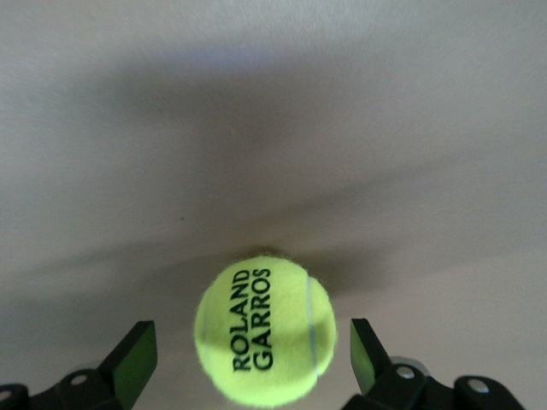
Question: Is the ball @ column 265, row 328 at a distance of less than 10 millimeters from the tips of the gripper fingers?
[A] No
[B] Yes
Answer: A

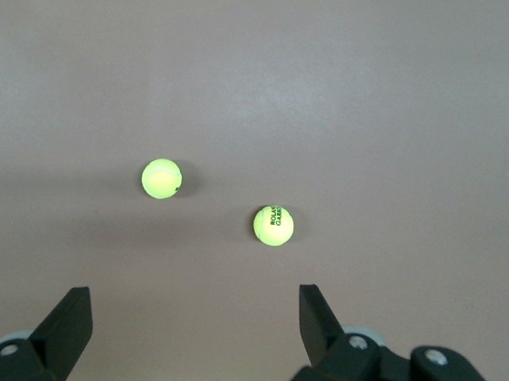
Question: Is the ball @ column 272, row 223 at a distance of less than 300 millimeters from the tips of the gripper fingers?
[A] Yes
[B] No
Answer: B

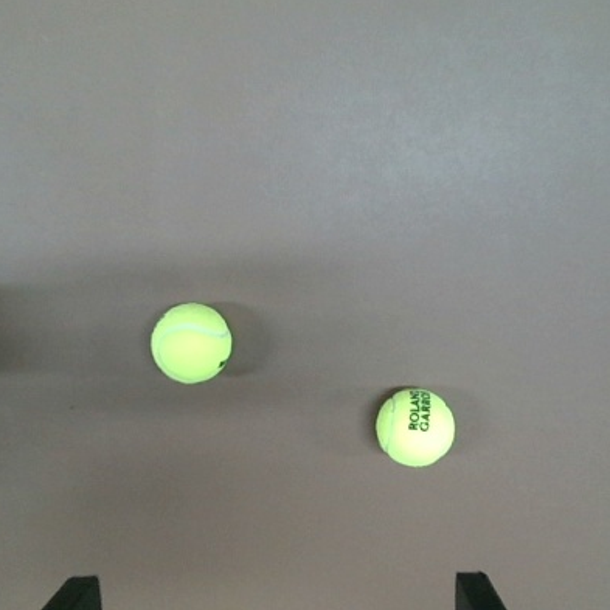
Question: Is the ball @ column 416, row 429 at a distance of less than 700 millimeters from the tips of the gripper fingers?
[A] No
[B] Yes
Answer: B

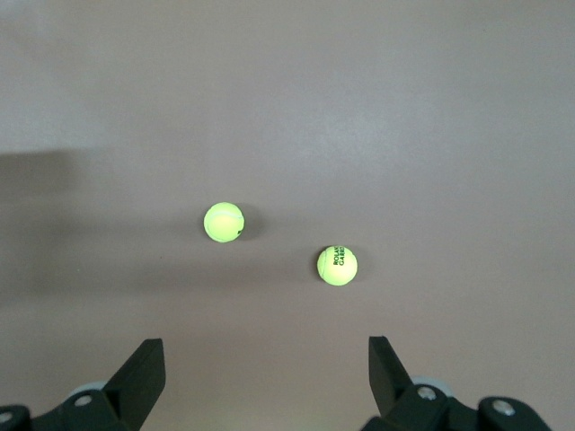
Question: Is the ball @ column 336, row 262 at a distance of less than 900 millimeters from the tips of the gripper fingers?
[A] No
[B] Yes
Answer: B

